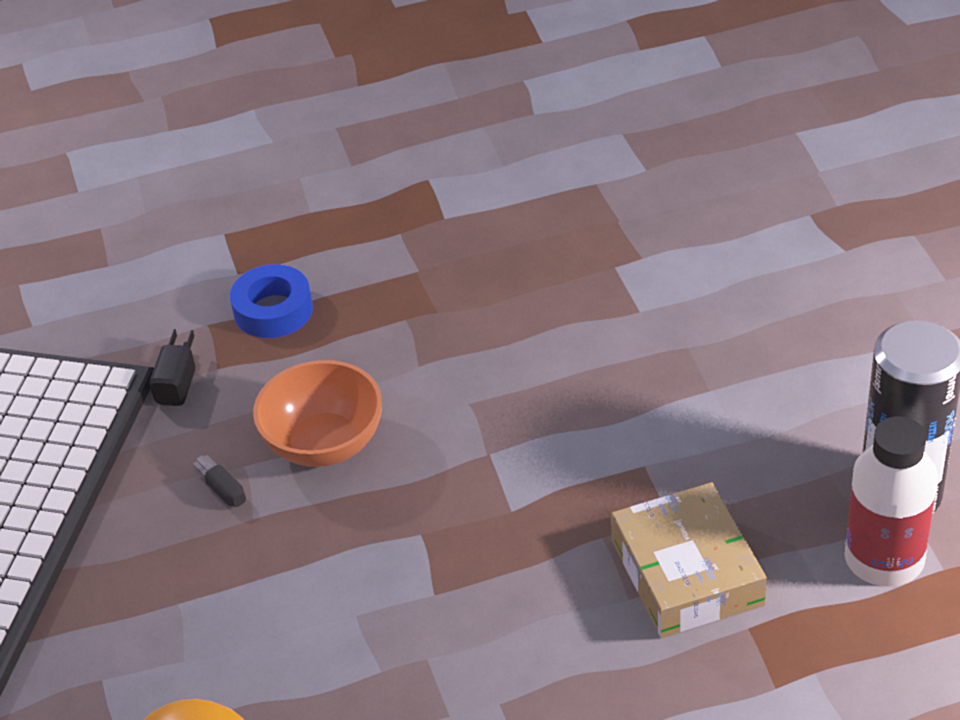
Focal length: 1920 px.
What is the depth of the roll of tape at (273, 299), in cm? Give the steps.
Physical size ≈ 5.7 cm
Edges: (232, 309), (310, 292)
Size in the image = √((310 - 232)² + (309 - 292)²) = 80 px
Distance = focal length · physical size / size in the image = 1920 · 5.7 / 80 = 136.8 cm
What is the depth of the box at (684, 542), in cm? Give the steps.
Physical size ≈ 8.6 cm
Edges: (669, 495), (709, 622)
Size in the image = √((709 - 669)² + (622 - 495)²) = 133 px
Distance = focal length · physical size / size in the image = 1920 · 8.6 / 133 = 124.2 cm
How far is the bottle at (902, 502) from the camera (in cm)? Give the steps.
Physical size ≈ 4.8 cm
Edges: (851, 496), (933, 506)
Size in the image = √((933 - 851)² + (506 - 496)²) = 83 px
Distance = focal length · physical size / size in the image = 1920 · 4.8 / 83 = 111.0 cm
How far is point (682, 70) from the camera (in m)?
1.562
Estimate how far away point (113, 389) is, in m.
1.320
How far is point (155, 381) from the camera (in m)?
1.311
